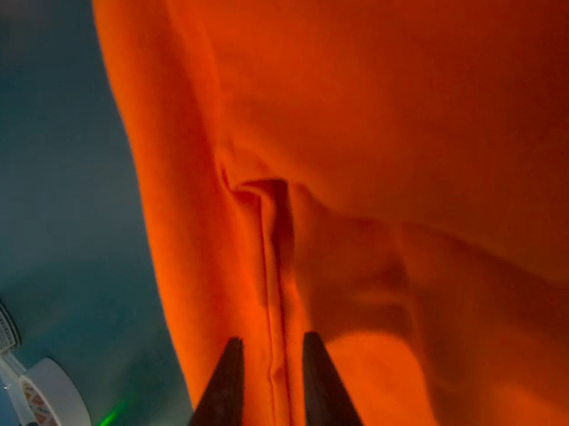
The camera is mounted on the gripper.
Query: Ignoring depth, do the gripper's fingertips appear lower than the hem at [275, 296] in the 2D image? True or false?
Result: true
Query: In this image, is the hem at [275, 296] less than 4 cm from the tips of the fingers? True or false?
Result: true
